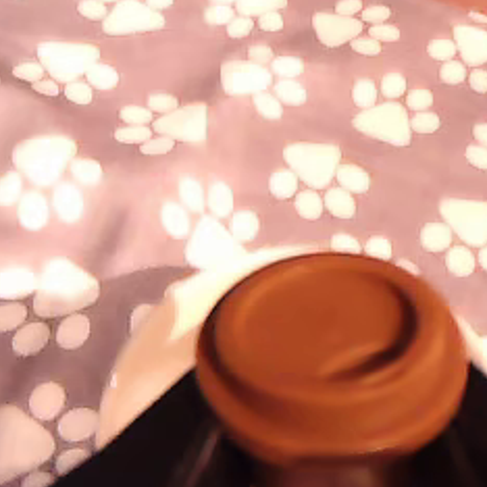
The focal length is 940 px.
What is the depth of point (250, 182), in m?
0.31
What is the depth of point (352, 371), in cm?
10.2
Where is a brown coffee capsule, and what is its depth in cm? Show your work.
Position in the image: (331, 359)
Edge pixels: (243, 447), (460, 340)
Size in the image = √((460 - 243)² + (447 - 340)²) = 242 px
Real size ≈ 2.7 cm
Depth = focal length · real size / size in the image = 940 · 2.7 / 242 = 10.5 cm
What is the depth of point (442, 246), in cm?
30.1
